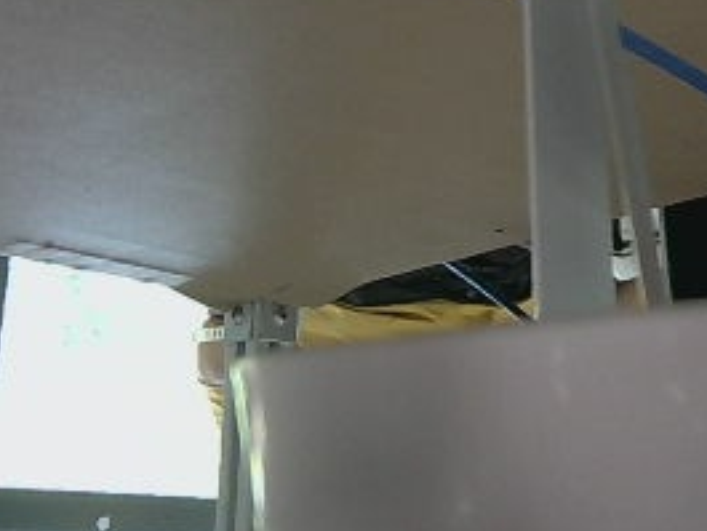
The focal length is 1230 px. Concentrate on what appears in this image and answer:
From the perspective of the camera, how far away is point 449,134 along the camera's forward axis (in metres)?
0.483

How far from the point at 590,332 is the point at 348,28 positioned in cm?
31.0

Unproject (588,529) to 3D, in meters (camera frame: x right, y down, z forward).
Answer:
(0.018, 0.021, 0.096)

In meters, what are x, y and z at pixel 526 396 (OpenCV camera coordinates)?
(0.014, 0.010, 0.098)

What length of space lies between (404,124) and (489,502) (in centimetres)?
38.2

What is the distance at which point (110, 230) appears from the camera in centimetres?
63.4

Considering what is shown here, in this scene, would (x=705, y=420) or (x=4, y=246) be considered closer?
(x=705, y=420)

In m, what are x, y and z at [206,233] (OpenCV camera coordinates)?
(-0.073, -0.017, 0.633)

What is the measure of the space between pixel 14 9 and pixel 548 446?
0.330m

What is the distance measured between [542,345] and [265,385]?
0.086 feet

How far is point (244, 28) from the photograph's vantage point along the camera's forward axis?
0.398 metres

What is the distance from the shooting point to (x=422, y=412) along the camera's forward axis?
101mm

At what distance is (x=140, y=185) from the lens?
0.559m

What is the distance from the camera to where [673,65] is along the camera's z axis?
1.354ft

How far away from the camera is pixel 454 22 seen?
38.7cm

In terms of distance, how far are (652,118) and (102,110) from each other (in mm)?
207

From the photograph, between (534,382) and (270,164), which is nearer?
(534,382)

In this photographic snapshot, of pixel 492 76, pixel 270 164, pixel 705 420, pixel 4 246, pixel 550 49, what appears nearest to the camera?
pixel 705 420

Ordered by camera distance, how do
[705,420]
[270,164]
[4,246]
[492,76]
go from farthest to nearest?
1. [4,246]
2. [270,164]
3. [492,76]
4. [705,420]

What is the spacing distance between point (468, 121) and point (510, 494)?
37.9 centimetres

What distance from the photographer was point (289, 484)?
109 millimetres

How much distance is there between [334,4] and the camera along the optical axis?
0.378m

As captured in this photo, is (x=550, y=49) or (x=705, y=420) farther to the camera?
(x=550, y=49)
